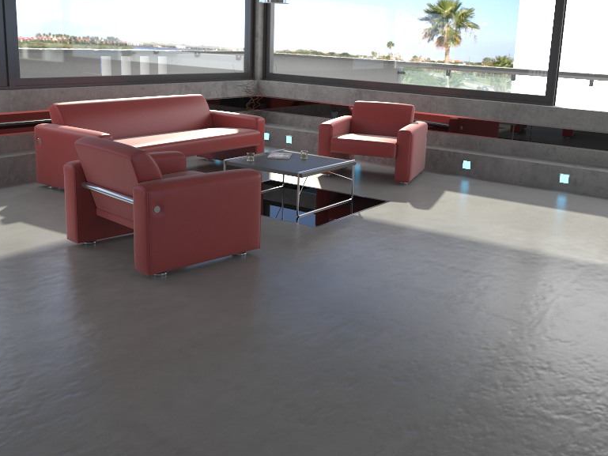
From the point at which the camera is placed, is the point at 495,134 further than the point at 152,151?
Yes

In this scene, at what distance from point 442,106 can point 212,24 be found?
363 cm

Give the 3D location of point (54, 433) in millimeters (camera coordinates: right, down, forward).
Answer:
(-1058, 874, 3090)

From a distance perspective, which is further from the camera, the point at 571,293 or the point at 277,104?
the point at 277,104

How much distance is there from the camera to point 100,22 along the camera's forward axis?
345 inches

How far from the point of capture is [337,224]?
6.51m

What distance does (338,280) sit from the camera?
5.05m

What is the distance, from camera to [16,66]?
312 inches

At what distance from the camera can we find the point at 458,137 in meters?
9.41

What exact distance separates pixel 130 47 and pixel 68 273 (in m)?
4.99

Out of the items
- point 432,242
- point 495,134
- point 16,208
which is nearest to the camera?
point 432,242

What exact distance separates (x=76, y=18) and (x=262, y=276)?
507 centimetres

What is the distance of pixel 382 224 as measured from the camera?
6561 millimetres

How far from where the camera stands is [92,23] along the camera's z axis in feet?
28.4

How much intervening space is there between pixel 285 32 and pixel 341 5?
1120mm

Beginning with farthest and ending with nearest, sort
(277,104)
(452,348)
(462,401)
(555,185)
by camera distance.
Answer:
1. (277,104)
2. (555,185)
3. (452,348)
4. (462,401)

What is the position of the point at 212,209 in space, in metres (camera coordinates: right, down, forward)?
(-0.66, -0.13, 5.15)

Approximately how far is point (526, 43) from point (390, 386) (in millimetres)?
6613

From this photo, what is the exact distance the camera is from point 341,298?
15.4ft

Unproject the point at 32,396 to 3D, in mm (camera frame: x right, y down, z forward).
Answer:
(-1263, 784, 3385)

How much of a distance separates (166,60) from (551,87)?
519 centimetres

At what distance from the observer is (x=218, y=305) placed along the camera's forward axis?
453cm

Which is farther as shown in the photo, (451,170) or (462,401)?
(451,170)
